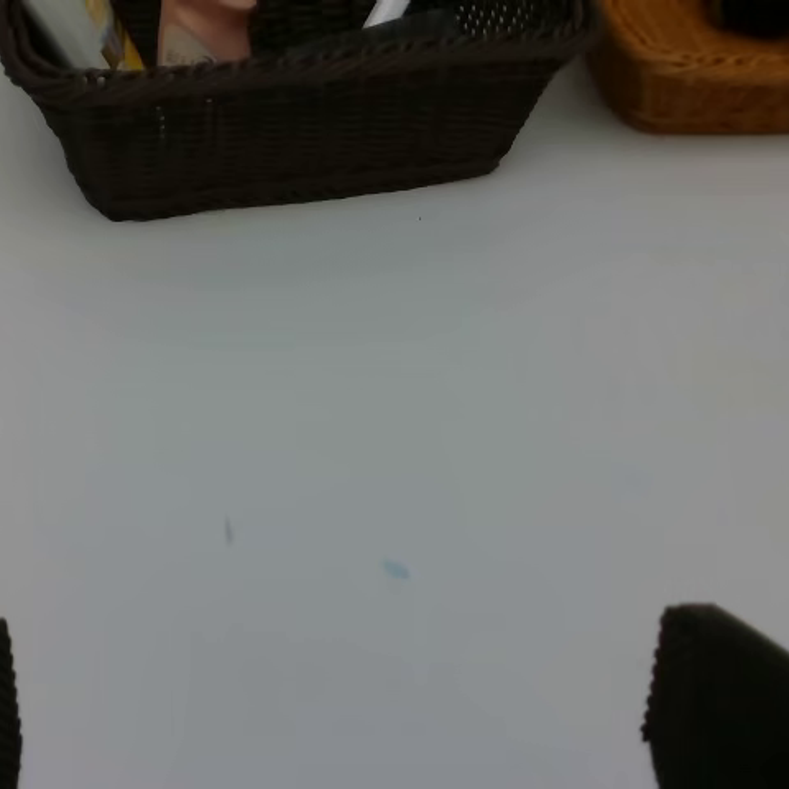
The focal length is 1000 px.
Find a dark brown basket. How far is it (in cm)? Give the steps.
Pixel: (265, 130)
Edge pixels: (41, 110), (530, 110)
Size in the image = 530 − 41 = 489 px
Actual size ≈ 19.8 cm
Depth = focal length × actual size ÷ size in the image = 1000 × 19.8 ÷ 489 = 40.5 cm
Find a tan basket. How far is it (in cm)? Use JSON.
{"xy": [678, 74], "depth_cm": 43.9}
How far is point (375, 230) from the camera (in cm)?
43.9
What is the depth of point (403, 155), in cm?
42.7
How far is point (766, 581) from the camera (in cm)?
33.5
